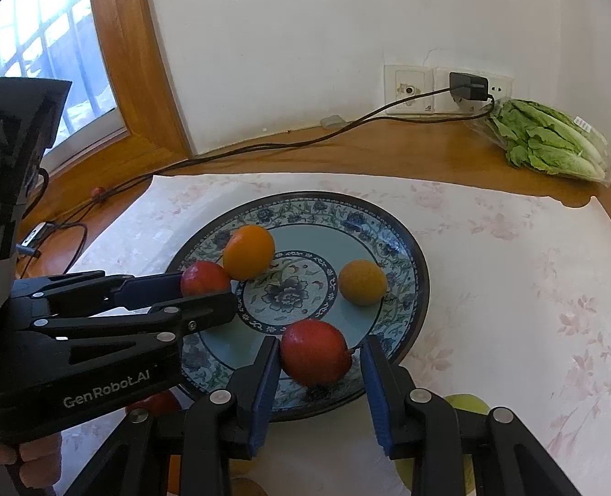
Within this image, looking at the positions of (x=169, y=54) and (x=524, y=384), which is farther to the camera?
(x=169, y=54)

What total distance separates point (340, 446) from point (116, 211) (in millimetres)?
425

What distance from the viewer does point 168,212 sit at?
29.8 centimetres

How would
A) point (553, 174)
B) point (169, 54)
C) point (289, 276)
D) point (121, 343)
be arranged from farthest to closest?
point (169, 54)
point (553, 174)
point (289, 276)
point (121, 343)

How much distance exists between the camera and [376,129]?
0.393 metres

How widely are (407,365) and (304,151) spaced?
30.9 centimetres

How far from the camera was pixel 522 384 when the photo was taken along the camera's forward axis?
10.3 centimetres

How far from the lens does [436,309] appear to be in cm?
15.3

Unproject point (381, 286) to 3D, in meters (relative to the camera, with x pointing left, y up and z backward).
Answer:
(-0.041, -0.021, -0.148)

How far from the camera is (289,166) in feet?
1.110

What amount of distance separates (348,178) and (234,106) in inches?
10.00

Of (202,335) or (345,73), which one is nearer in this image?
(202,335)

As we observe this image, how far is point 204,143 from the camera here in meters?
0.437

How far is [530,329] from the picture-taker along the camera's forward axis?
4.88 inches

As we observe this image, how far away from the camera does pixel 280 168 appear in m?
0.340

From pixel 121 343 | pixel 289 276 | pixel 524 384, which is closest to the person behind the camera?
pixel 121 343

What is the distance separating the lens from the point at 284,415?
0.353 ft

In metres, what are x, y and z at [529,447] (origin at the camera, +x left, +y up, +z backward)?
(-0.059, -0.052, -0.042)

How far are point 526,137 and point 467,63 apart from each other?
198 mm

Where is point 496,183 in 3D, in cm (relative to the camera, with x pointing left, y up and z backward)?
(-20.8, 7.7, -25.3)

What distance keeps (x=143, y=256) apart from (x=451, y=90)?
510 millimetres

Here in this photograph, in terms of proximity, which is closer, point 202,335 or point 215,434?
point 215,434

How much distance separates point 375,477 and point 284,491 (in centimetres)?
4.3
